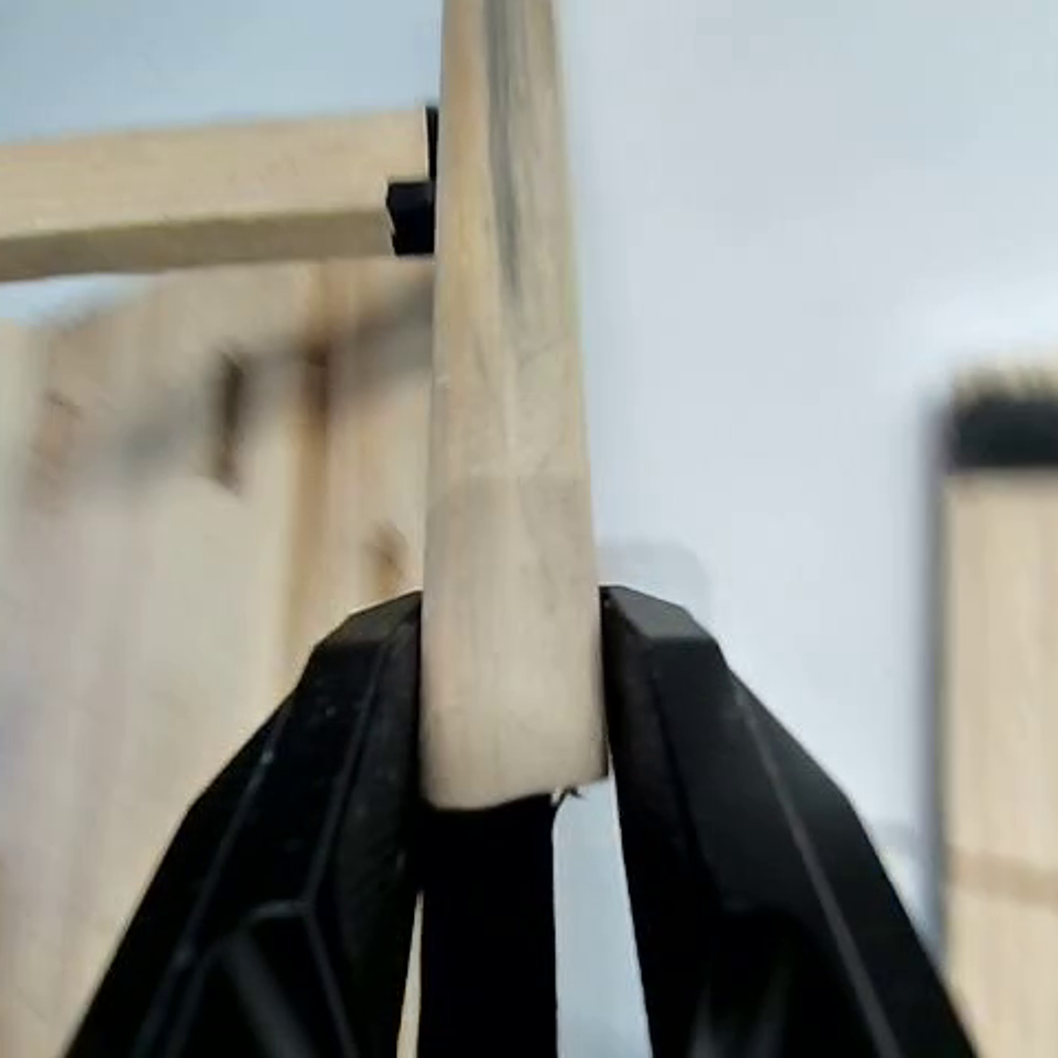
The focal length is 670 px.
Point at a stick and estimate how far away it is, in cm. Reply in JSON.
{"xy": [514, 721], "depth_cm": 8.1}
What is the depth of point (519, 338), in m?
0.103
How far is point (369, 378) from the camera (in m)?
0.152
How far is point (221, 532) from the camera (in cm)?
16.5
